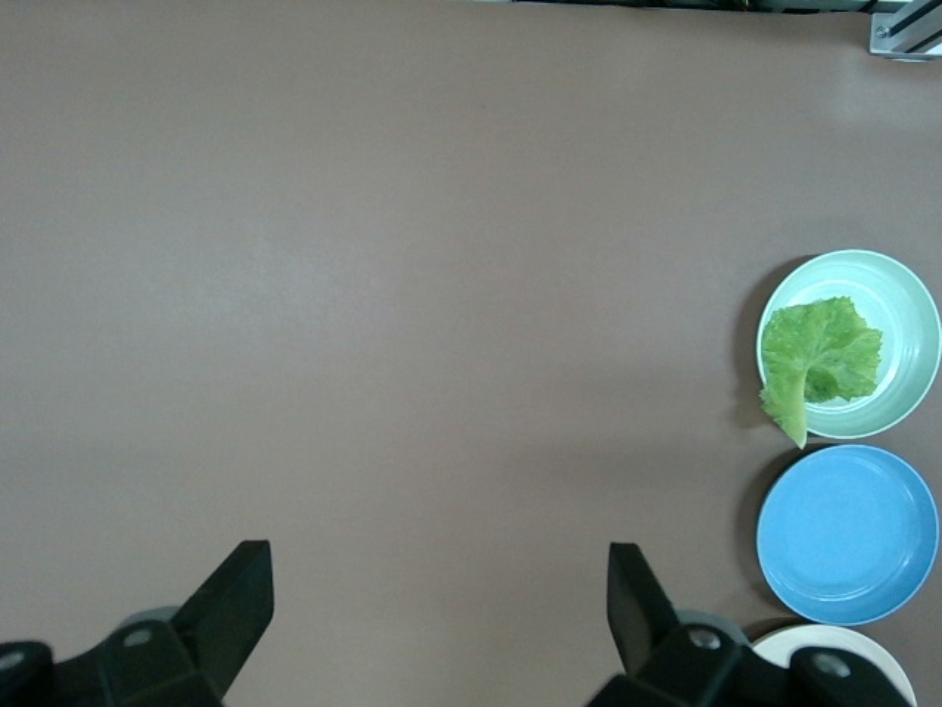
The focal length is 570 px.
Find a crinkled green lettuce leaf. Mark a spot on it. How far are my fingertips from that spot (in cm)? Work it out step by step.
Where the fingertips would meet: pixel (439, 575), depth ≈ 16.4 cm
Crinkled green lettuce leaf: pixel (820, 354), depth ≈ 60.1 cm
Forward = object depth - fingertip depth = 60.1 - 16.4 = 43.7 cm
Right of the fingertips ≈ 37.6 cm
Down from the fingertips ≈ -6.8 cm
Distance = √(forward² + right² + down²) = √(43.7² + 37.6² + (-6.8)²) = 58.0 cm
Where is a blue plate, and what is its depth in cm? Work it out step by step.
Pixel: (848, 533)
Edge pixels: (847, 445), (847, 625)
Apparent span = 625 - 445 = 180 px
True span ≈ 19.8 cm
Distance from the camera = focal length · true span / apparent span = 570 · 19.8 / 180 = 62.7 cm
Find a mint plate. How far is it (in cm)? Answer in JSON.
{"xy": [901, 312], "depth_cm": 60.3}
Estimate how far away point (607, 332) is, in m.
0.613
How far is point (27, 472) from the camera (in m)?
0.605
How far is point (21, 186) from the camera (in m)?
0.587
